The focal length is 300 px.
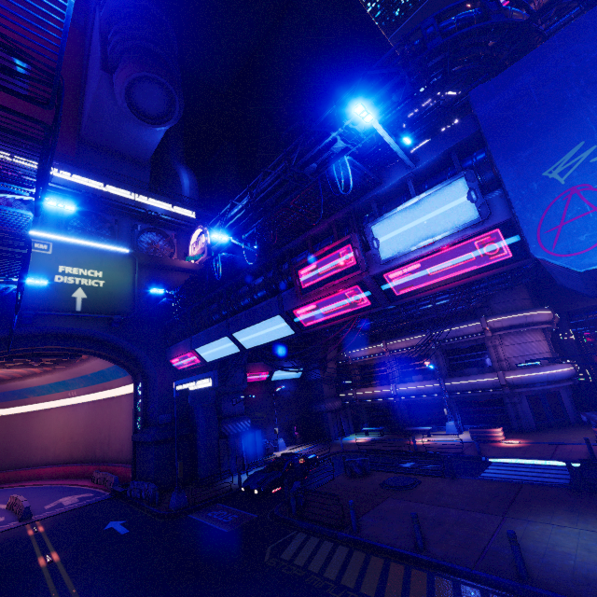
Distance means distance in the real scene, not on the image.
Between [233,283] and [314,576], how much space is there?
13.8m

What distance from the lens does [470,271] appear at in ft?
31.9

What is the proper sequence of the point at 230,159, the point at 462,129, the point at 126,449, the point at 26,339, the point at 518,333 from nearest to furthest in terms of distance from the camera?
the point at 462,129
the point at 26,339
the point at 518,333
the point at 126,449
the point at 230,159

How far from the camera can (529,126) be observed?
7922 millimetres

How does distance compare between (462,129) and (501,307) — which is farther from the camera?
(501,307)

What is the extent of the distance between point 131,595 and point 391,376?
27.0 metres

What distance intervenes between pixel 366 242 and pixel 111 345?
2300 cm

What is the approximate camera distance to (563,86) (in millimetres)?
7484

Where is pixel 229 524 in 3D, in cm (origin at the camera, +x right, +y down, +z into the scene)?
(-342, 1114, 1470)

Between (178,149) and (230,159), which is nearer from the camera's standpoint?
(178,149)

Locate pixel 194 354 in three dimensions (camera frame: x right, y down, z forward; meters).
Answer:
(-7.55, 4.10, 21.67)

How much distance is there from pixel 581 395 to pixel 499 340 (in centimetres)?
1057

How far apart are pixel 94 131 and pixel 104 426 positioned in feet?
108

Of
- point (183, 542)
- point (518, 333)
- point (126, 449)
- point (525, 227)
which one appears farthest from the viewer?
point (126, 449)

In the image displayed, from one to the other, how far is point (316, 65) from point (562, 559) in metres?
76.2

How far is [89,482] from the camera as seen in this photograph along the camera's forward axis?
2833 cm

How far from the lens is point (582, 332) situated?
123 feet

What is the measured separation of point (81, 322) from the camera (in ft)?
70.7

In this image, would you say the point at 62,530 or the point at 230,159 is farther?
the point at 230,159

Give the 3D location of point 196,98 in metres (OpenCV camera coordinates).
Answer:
(-19.89, -38.96, 58.12)

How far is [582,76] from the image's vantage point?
7.25m

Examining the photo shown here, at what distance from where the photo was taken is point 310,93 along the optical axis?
219ft

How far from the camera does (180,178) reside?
38156 mm
